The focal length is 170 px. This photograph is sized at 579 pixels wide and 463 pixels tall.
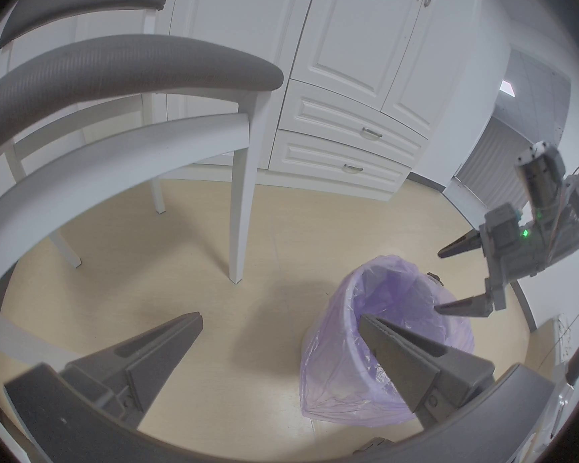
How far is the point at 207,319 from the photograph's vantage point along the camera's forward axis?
0.346 metres

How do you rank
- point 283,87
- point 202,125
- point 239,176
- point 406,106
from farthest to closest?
point 406,106 → point 283,87 → point 239,176 → point 202,125

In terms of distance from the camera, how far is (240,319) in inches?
14.60

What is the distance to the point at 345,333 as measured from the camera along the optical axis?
179 mm

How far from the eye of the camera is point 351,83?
0.490 metres

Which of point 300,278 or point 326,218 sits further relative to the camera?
point 326,218

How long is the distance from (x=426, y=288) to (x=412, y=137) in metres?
0.795

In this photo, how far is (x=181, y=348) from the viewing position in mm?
64

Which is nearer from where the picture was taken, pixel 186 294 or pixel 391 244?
pixel 186 294

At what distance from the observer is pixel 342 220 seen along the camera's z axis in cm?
74.8

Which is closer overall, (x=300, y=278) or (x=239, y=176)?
(x=239, y=176)

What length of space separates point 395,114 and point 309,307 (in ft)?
2.724

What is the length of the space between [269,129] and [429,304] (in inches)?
27.17

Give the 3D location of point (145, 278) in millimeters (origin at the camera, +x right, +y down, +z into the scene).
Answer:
(-370, 123, 353)

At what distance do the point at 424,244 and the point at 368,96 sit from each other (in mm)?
797

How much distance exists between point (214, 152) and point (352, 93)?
0.647 metres

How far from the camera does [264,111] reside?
17.0cm

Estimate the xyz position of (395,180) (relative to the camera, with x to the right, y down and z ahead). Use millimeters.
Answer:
(610, -292, 888)

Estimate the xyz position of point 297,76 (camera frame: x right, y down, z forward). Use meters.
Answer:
(0.035, -0.510, 0.452)

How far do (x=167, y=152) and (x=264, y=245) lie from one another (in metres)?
0.449

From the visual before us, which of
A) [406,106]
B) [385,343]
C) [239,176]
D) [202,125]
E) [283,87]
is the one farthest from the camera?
[406,106]

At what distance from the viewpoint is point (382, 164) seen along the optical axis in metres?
0.786

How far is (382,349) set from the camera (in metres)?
0.069
